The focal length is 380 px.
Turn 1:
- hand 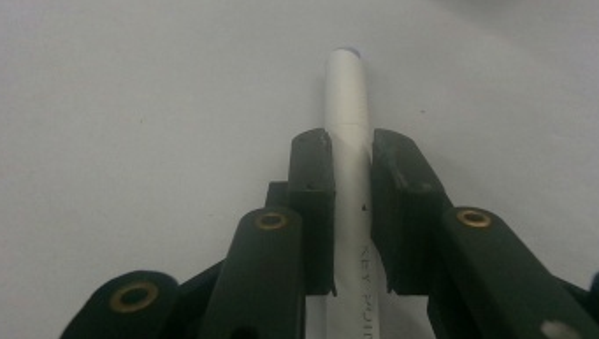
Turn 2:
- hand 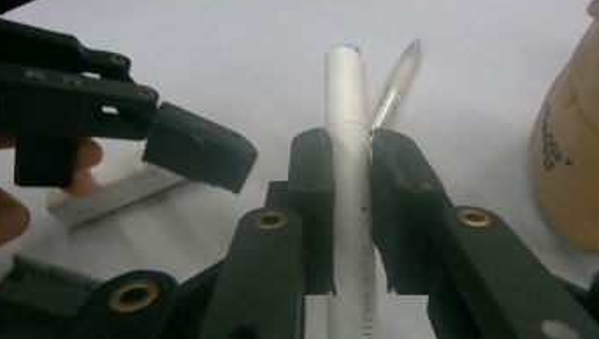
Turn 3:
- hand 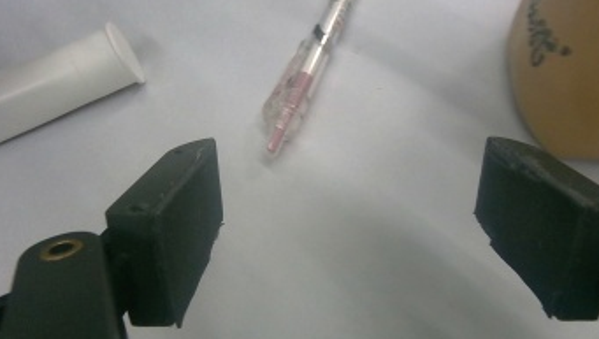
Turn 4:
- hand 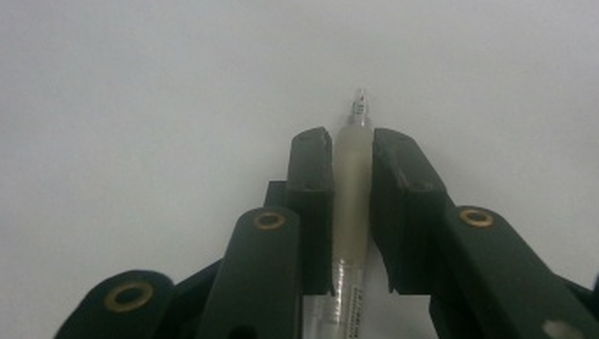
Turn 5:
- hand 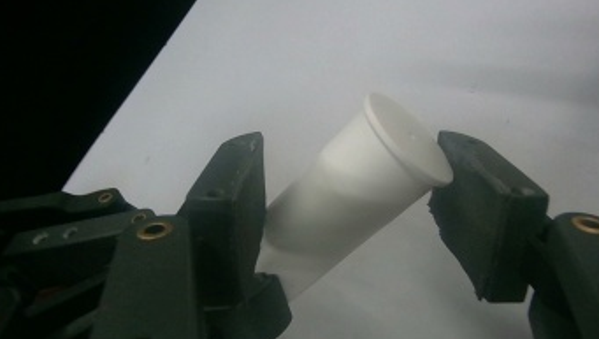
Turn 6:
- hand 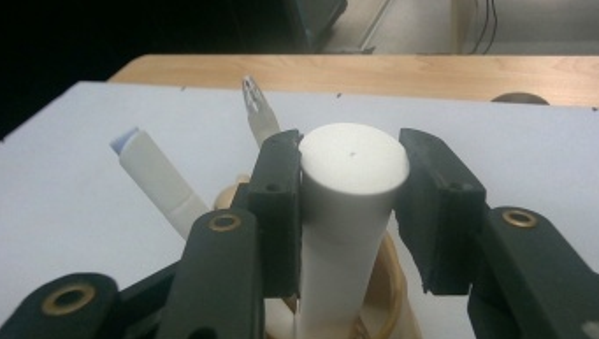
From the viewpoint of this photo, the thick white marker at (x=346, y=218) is ninety-three millimetres away.
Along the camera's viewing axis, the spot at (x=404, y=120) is three hundred seven millimetres out.
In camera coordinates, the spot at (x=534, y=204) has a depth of two hundred twenty-two millimetres.
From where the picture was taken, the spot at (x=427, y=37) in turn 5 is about one hundred ninety-two millimetres away.
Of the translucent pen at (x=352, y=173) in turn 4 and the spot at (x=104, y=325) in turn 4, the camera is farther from the translucent pen at (x=352, y=173) in turn 4.
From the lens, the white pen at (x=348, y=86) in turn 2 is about one hundred millimetres away.
